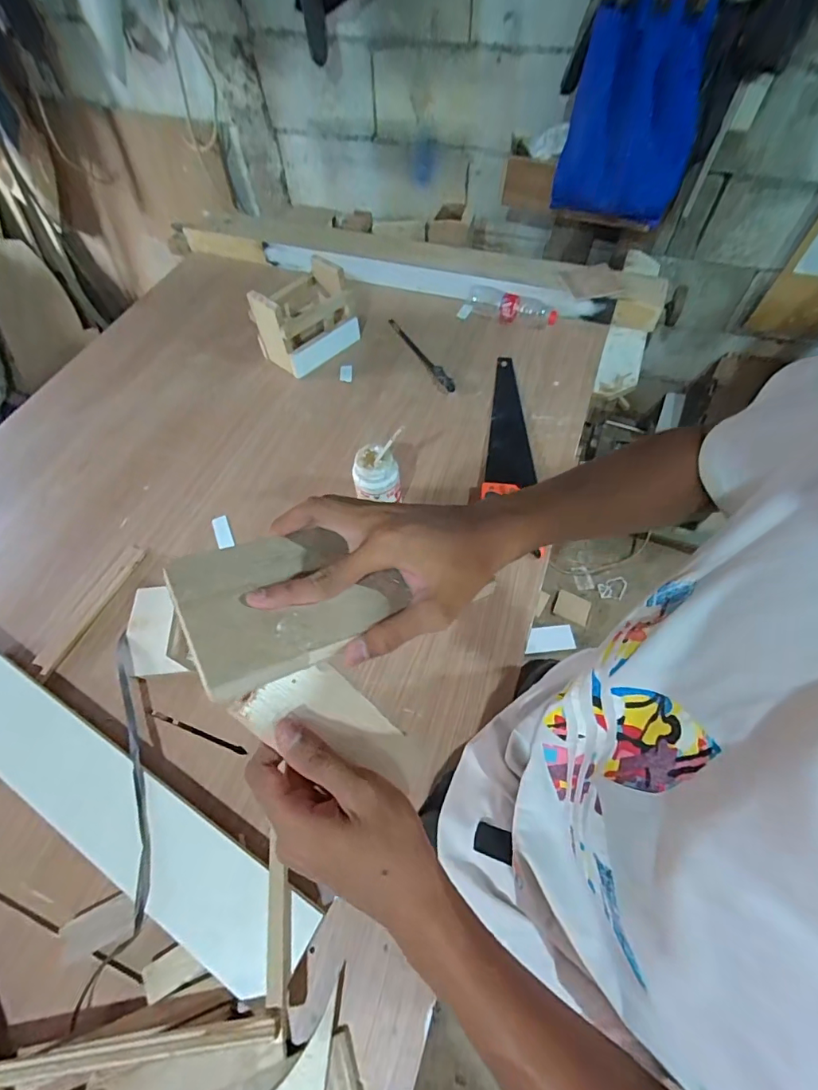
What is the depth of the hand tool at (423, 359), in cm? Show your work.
Edges: (391, 318), (453, 393)
Real size across the view ≈ 23.3 cm
Size in pixels = sqrt((453 - 391)^2 + (393 - 318)^2) = 97 px
Focal length ≈ 470 px
Depth = focal length * real size / size in pixels = 470 * 23.3 / 97 = 112.9 cm
